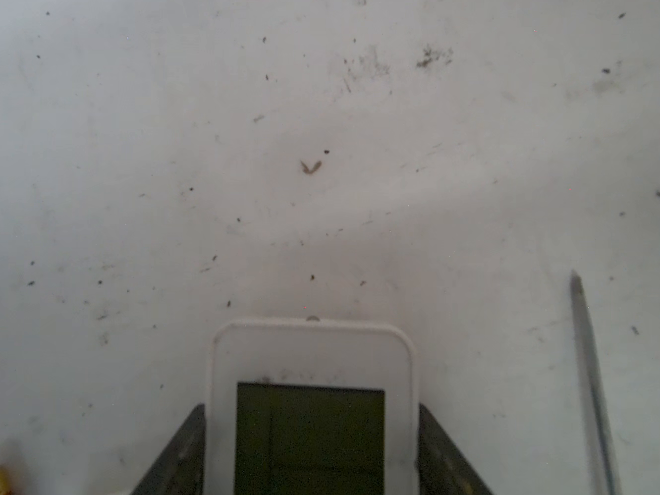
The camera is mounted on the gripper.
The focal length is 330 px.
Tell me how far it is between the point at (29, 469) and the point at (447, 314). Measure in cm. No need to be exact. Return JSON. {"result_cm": 14}
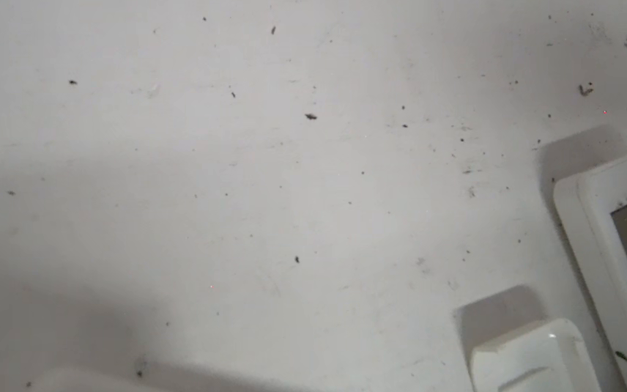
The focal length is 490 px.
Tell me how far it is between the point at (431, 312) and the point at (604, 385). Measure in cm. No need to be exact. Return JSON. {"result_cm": 8}
